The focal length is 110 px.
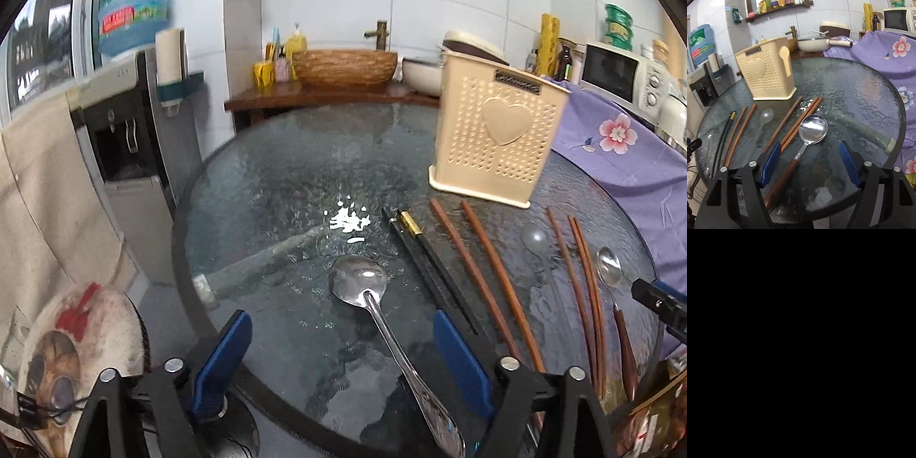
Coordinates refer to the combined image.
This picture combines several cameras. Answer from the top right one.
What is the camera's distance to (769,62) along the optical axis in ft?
0.722

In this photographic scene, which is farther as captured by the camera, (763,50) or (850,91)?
(850,91)

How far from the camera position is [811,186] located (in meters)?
0.118

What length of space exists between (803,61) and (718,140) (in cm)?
57.7

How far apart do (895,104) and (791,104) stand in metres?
0.266

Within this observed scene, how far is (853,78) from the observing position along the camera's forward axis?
1.065ft

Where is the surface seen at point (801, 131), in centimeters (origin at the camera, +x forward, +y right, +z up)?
(17.1, 0.1, -2.7)

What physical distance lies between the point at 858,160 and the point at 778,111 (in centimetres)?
20.9

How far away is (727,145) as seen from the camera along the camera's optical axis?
7.48 inches

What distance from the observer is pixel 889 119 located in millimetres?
167

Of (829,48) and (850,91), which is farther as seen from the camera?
(829,48)

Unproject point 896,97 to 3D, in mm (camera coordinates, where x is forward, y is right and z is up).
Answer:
(208, 260, 48)

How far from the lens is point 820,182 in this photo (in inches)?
4.76

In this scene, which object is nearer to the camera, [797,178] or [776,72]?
[797,178]

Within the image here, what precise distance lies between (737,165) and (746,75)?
0.231 m

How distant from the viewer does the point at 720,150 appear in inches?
7.39

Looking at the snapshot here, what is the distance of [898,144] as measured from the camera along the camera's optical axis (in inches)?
4.84
